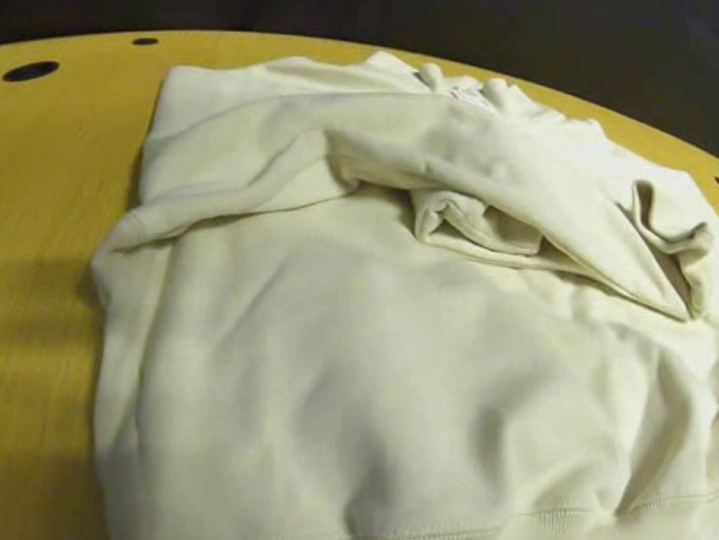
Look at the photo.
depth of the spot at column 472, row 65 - 58.2 centimeters
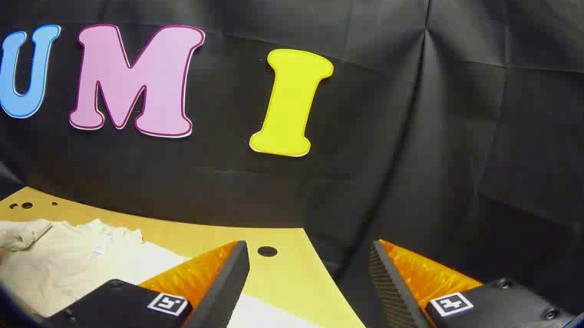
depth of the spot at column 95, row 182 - 54.4 centimeters
